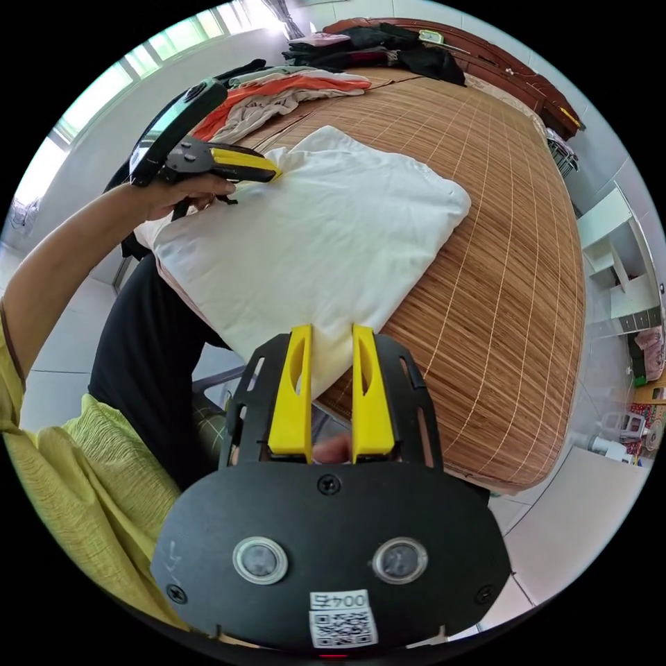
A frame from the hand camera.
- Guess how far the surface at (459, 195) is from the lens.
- 21.9 centimetres
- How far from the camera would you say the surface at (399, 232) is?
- 23.3 centimetres
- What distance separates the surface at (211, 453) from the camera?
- 29.3 centimetres
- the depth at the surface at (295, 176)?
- 26.2 centimetres
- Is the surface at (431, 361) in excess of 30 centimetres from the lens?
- Nope
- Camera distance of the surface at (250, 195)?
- 24.8 centimetres
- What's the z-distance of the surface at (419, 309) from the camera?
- 22.6 centimetres
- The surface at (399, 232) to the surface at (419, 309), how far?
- 11.0 centimetres
